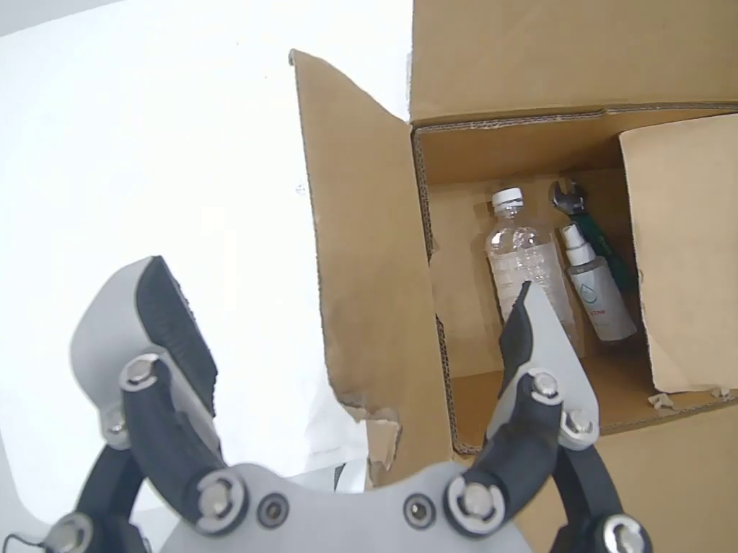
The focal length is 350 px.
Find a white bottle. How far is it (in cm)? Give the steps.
Pixel: (589, 271)
Endpoints: (566, 225), (621, 340)
Apparent size = sqrt((621 - 566)^2 + (340 - 225)^2) = 127 px
Actual size: about 13.5 cm
Depth = focal length * actual size / apparent size = 350 * 13.5 / 127 = 37.2 cm
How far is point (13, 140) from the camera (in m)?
0.378
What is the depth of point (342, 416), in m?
0.387
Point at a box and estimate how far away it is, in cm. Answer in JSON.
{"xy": [608, 43], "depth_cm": 22.7}
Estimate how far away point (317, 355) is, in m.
0.392
